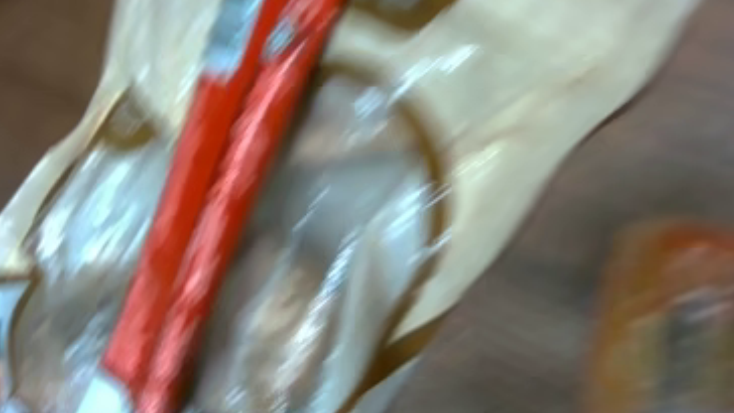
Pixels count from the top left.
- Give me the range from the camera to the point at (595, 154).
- 6.0 inches.
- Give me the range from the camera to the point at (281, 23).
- 5.8 inches.
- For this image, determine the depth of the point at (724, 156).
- 5.6 inches.
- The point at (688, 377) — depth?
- 5.5 inches.
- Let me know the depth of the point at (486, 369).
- 6.2 inches.
